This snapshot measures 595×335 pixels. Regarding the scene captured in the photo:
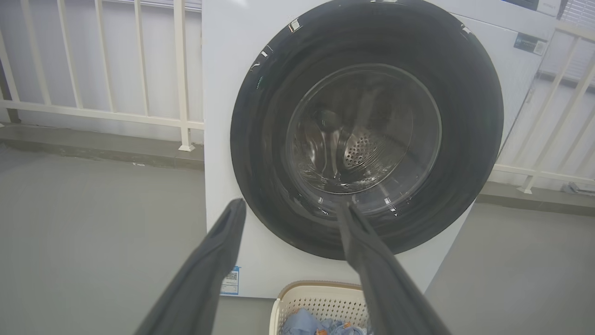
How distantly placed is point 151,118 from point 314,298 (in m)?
1.29

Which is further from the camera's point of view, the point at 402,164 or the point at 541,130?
the point at 541,130

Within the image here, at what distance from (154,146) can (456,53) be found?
148.5cm

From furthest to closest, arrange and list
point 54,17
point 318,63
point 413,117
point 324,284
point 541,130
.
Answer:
point 541,130 → point 54,17 → point 324,284 → point 413,117 → point 318,63

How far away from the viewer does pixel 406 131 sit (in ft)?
1.50

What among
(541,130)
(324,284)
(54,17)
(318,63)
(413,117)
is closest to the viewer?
(318,63)

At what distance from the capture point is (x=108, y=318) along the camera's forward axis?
1.717 feet

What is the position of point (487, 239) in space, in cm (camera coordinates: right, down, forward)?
(90.6, 29.5, 106.6)

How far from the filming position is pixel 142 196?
100.1cm

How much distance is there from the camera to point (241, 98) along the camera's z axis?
0.37 metres

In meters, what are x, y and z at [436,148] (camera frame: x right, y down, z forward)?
(0.266, -0.058, 0.435)

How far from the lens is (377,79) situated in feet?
1.30

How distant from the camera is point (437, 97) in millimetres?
389

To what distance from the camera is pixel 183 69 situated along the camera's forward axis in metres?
1.15

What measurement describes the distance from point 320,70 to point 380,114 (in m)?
0.15

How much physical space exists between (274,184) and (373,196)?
0.23 meters

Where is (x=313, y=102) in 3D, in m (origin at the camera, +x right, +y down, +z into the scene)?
(0.028, -0.138, 0.416)

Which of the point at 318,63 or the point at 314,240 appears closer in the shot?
the point at 318,63

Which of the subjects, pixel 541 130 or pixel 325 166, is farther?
pixel 541 130

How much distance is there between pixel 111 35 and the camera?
1085 millimetres

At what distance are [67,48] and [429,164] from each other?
166.1 centimetres

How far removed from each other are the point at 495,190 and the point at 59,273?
216.0 centimetres

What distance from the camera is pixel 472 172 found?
42.3cm
